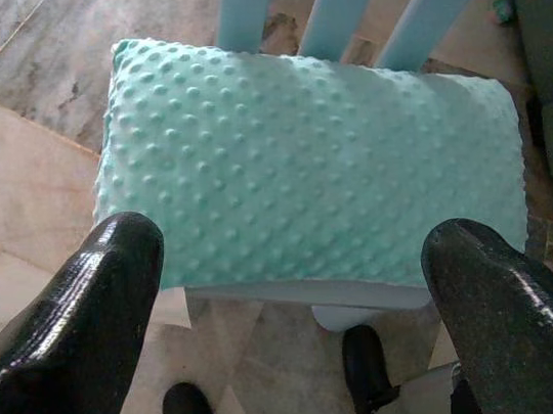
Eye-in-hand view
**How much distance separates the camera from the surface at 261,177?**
Somewhere near 34.9 centimeters.

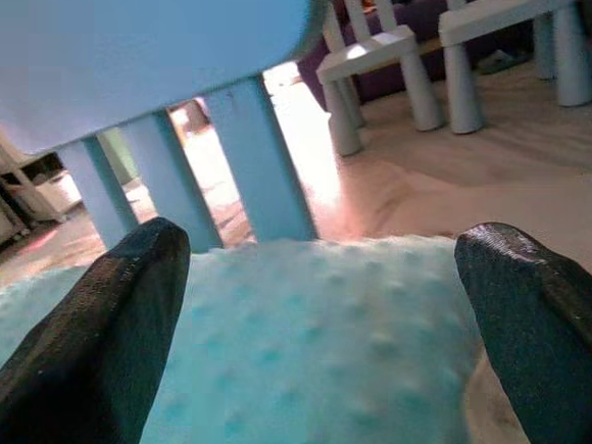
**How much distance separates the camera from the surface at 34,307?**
Somewhere near 25.3 centimeters.

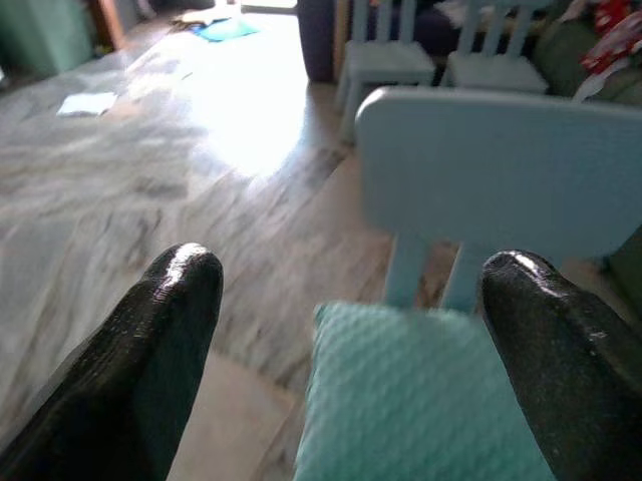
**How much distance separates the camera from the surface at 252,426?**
Somewhere near 82.8 centimeters.

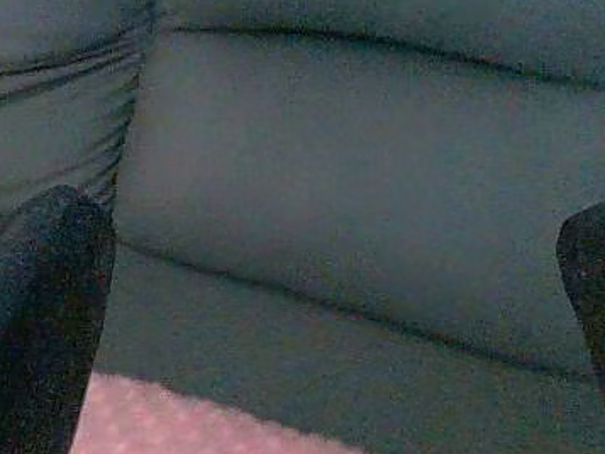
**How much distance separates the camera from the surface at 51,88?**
Somewhere near 74.0 centimeters.

